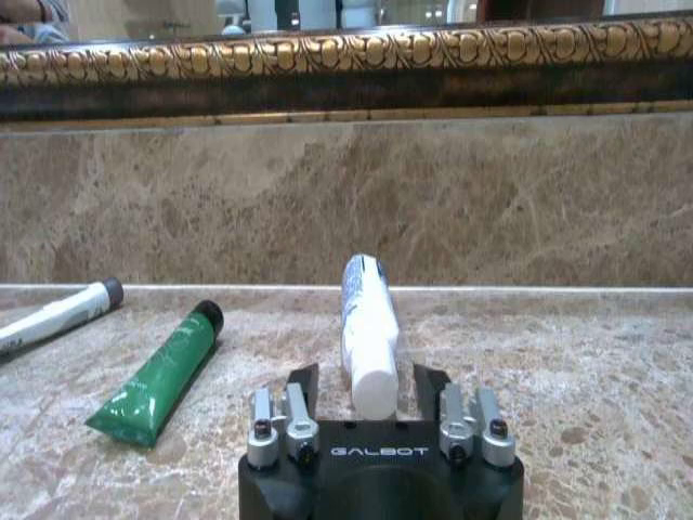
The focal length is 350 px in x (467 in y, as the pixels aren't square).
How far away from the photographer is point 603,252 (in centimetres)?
32.8

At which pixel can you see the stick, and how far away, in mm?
(54, 314), 287 mm

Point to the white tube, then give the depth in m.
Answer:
(365, 319), 0.218 m

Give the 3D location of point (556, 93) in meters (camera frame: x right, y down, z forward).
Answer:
(0.180, -0.114, 0.302)

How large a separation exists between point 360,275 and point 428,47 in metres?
0.158

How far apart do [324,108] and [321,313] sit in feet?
0.465

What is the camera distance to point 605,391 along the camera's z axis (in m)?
0.215

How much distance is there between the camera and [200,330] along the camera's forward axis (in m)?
0.251

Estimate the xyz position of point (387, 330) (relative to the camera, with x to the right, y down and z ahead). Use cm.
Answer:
(2.3, 2.8, 21.3)

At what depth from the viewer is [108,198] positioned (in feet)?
1.178

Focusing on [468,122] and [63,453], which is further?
[468,122]

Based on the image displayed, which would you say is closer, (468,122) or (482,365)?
(482,365)

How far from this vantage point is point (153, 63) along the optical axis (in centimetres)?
31.5

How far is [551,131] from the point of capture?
0.310 meters

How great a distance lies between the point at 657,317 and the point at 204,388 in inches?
13.95

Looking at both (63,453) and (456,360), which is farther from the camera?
(456,360)

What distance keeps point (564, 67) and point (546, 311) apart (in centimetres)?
15.4

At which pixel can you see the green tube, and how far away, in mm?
(161, 379), 210 mm

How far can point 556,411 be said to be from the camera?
0.202 metres

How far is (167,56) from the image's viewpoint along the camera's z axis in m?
0.312
